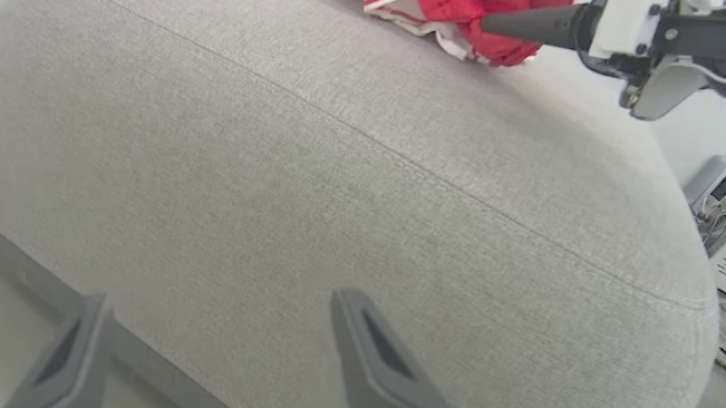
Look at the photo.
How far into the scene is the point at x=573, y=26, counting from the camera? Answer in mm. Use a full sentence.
Seen from the camera, the point at x=573, y=26 lies at a depth of 364 mm.

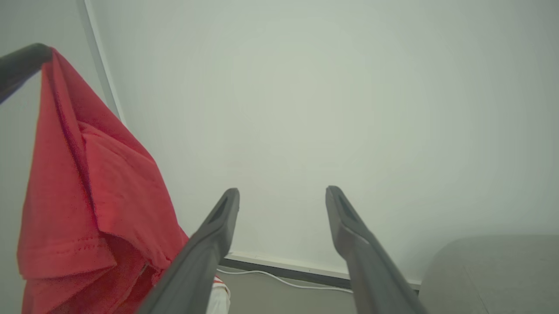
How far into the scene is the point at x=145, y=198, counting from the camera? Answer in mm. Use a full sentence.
Seen from the camera, the point at x=145, y=198 lies at a depth of 159 mm.

